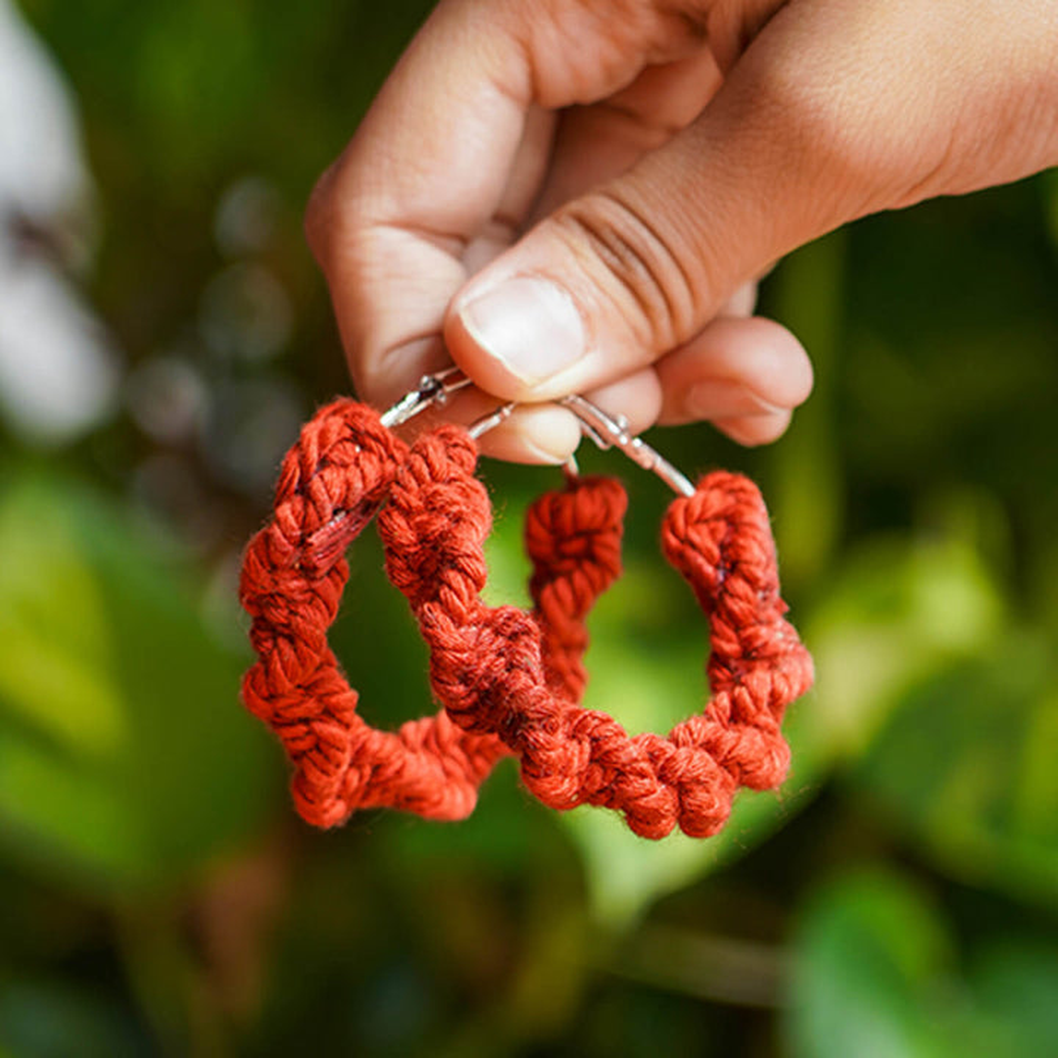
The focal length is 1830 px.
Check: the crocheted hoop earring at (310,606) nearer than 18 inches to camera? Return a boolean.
True

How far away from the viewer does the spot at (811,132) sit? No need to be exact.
9 inches.

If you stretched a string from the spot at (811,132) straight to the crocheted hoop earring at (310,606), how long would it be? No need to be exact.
3 inches.

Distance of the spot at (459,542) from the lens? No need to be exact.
8 inches.

